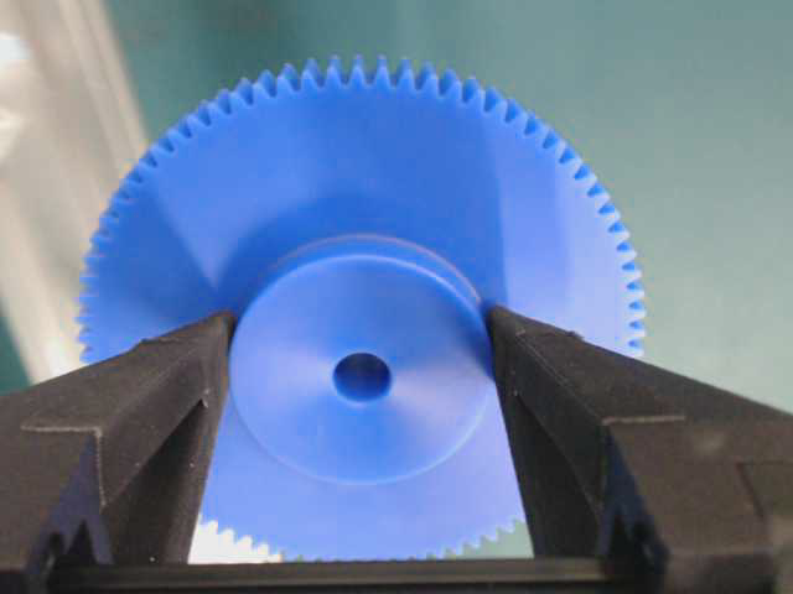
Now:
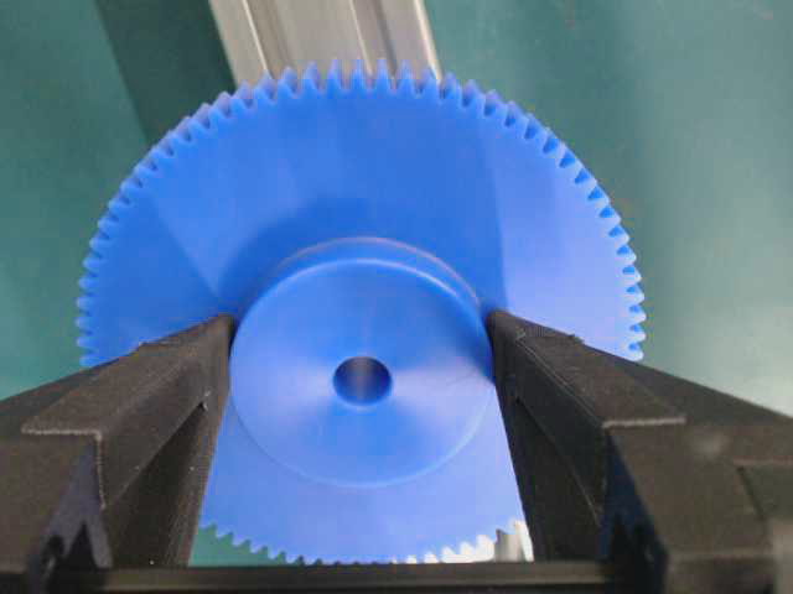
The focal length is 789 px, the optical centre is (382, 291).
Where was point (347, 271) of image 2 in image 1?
moved
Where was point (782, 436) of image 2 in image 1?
on the gripper
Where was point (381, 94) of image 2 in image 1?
moved
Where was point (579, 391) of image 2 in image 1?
on the gripper
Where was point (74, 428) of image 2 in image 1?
on the gripper
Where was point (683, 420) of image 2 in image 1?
on the gripper
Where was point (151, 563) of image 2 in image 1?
on the gripper
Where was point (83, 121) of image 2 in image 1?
out of view
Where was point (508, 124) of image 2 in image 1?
moved
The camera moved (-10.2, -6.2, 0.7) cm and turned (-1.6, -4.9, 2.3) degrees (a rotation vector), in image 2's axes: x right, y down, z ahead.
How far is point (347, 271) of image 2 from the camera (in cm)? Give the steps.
Match in image 1: it moved, so can't triangulate
Estimated depth: about 14.8 cm
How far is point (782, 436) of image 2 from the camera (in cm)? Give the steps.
Match in image 1: it moves with the camera, so can't triangulate
Estimated depth: about 9.3 cm
